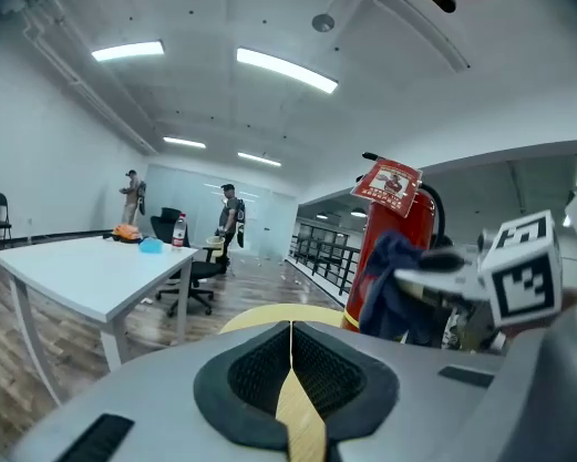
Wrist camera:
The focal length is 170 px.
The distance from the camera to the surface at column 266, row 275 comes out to 12 feet.
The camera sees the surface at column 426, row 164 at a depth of 5 feet.
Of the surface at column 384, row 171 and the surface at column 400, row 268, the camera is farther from the surface at column 384, row 171.
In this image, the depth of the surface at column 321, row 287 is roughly 11 feet.
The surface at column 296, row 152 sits 18 feet from the camera.
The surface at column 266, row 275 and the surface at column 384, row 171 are 11 feet apart.
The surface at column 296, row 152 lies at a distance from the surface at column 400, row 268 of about 19 feet.
